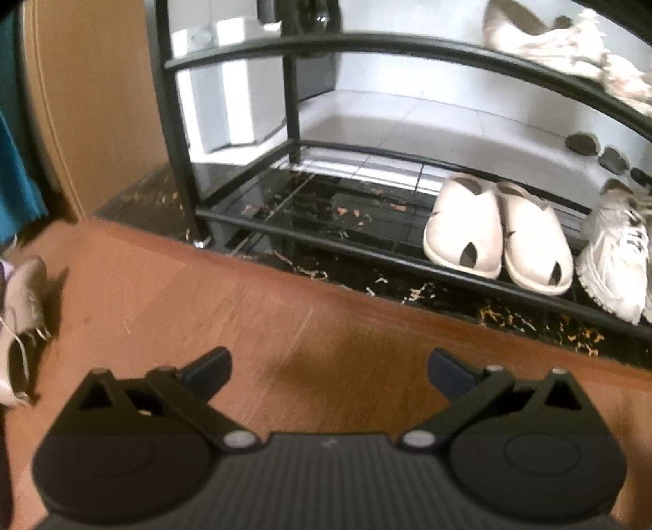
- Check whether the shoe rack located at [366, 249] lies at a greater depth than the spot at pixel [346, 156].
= no
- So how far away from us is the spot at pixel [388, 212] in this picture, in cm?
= 46.4
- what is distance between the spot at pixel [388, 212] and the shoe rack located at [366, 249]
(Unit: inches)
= 6.8
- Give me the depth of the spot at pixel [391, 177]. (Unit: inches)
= 22.1
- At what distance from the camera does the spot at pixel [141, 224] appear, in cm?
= 46.8
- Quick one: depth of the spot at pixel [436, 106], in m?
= 1.203
